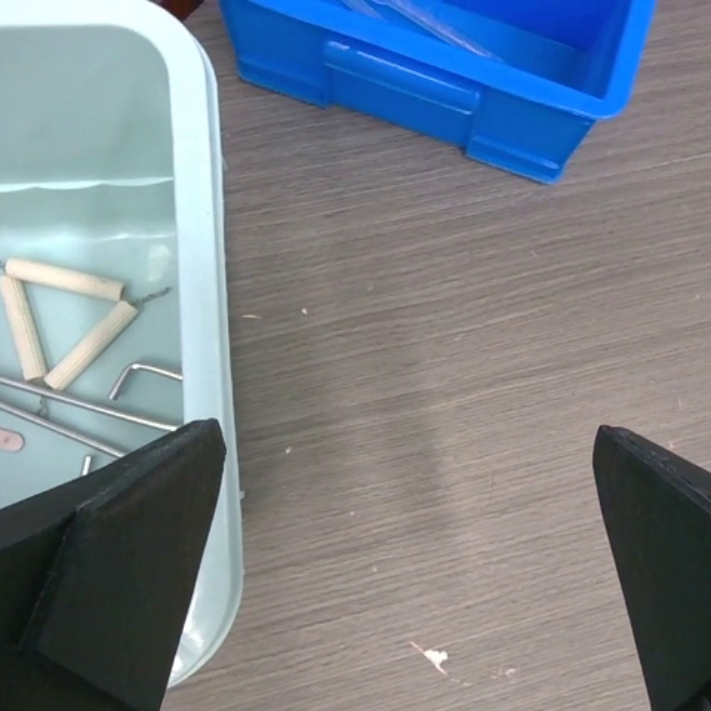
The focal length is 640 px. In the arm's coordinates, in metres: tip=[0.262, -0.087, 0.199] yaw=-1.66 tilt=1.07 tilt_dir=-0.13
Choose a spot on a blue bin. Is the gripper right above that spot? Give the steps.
Blue bin: at (516, 102)
Where the gripper would land: (379, 461)
Offset right in the image ≈ 0.059 m
Offset up in the image ≈ 0.161 m
Image right, in the arm's axes = (cos(yaw), sin(yaw)) = (cos(-1.66), sin(-1.66)) = (-0.089, -0.996)
Image up, in the arm's axes = (-sin(yaw), cos(yaw)) = (0.996, -0.089)
Move = offset right * image right + offset up * image up = 0.059 * (-0.089, -0.996) + 0.161 * (0.996, -0.089) = (0.155, -0.073) m
Goal = tip + move = (0.262, -0.087) + (0.155, -0.073) = (0.417, -0.160) m
Length of the move = sqrt(0.155^2 + (-0.073)^2) = 0.171 m
Lined up (within 0.02 m)? 0.171 >= 0.02, so no
